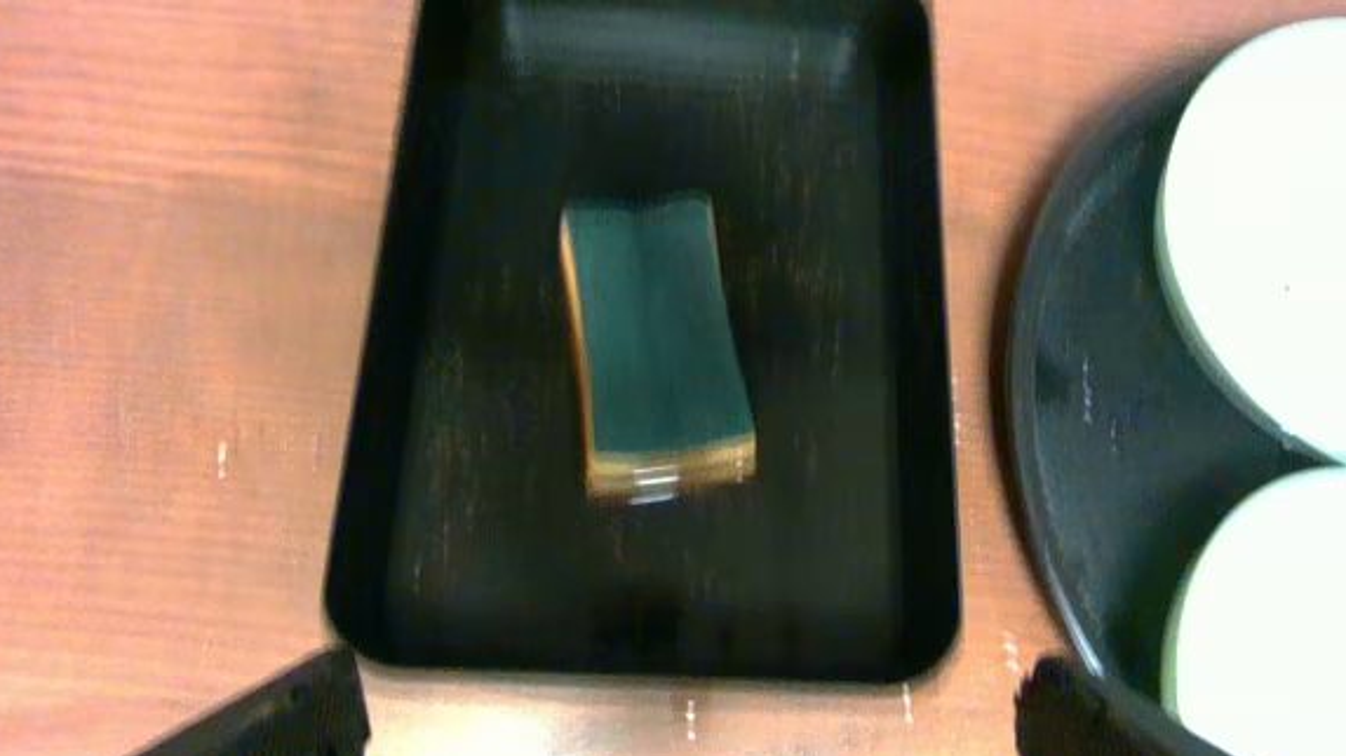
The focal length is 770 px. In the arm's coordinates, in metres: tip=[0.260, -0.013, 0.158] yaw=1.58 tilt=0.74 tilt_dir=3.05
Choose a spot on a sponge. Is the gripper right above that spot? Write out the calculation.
Sponge: pixel (658, 353)
Where the gripper would land: (643, 662)
Error right in the image ≈ 0.002 m
Error up in the image ≈ 0.100 m
Image right, in the arm's axes = (cos(yaw), sin(yaw)) = (cos(1.58), sin(1.58)) = (-0.009, 1.000)
Image up, in the arm's axes = (-sin(yaw), cos(yaw)) = (-1.000, -0.009)
Move = error right * image right + error up * image up = 0.002 * (-0.009, 1.000) + 0.100 * (-1.000, -0.009) = (-0.100, 0.001) m
Goal = tip + move = (0.260, -0.013) + (-0.100, 0.001) = (0.160, -0.012) m
Length of the move = sqrt((-0.100)^2 + 0.001^2) = 0.100 m
Lined up (within 0.02 m)? 0.100 >= 0.02, so no
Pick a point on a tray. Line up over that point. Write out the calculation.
Tray: pixel (1091, 402)
Where the gripper would land: (643, 662)
Error right in the image ≈ 0.168 m
Error up in the image ≈ 0.096 m
Image right, in the arm's axes = (cos(yaw), sin(yaw)) = (cos(1.58), sin(1.58)) = (-0.009, 1.000)
Image up, in the arm's axes = (-sin(yaw), cos(yaw)) = (-1.000, -0.009)
Move = error right * image right + error up * image up = 0.168 * (-0.009, 1.000) + 0.096 * (-1.000, -0.009) = (-0.098, 0.167) m
Goal = tip + move = (0.260, -0.013) + (-0.098, 0.167) = (0.162, 0.154) m
Length of the move = sqrt((-0.098)^2 + 0.167^2) = 0.194 m
Lined up already (within 0.02 m)? 0.194 >= 0.02, so no
